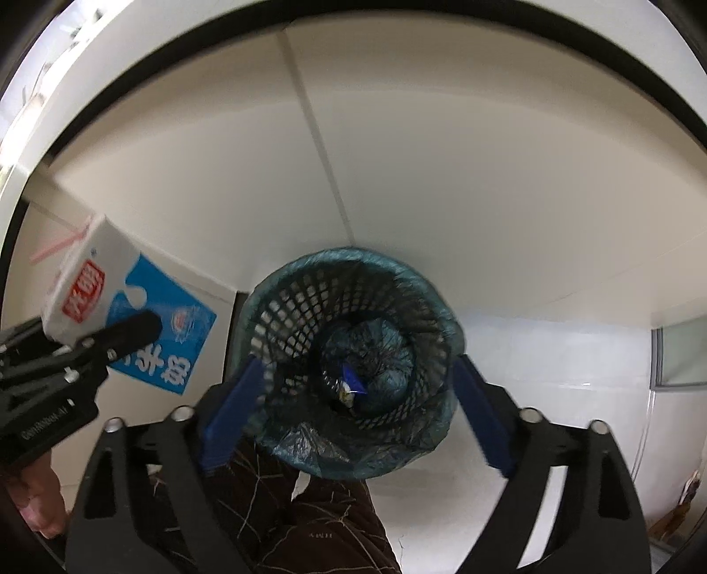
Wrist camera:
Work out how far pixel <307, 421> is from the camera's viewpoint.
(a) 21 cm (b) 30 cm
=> b
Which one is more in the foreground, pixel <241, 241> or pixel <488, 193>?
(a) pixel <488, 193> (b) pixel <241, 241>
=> a
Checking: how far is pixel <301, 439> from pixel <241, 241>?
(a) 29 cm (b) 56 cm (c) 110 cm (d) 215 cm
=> a
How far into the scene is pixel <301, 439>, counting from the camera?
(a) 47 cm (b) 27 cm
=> b
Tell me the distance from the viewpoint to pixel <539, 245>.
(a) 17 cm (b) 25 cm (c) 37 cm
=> b
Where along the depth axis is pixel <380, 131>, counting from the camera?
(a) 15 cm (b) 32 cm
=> a
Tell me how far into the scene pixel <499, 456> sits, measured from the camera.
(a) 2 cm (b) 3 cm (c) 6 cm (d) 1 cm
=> c
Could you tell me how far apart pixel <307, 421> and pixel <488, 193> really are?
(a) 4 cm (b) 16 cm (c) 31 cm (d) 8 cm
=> c
